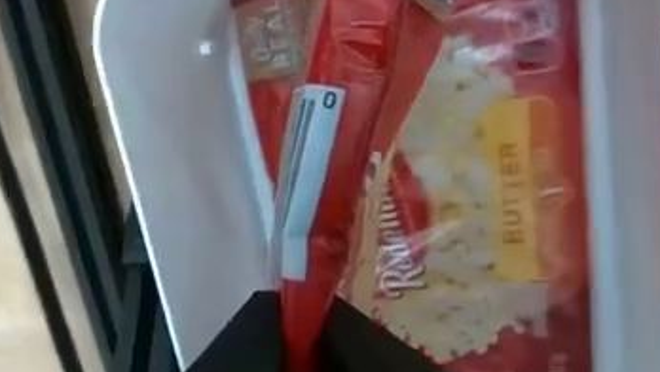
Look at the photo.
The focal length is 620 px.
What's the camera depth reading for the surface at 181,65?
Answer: 20.2 cm
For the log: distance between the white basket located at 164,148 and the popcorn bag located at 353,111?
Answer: 12.4 cm
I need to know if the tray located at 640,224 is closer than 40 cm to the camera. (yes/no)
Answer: Yes
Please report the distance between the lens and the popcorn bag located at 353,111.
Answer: 8.1 cm
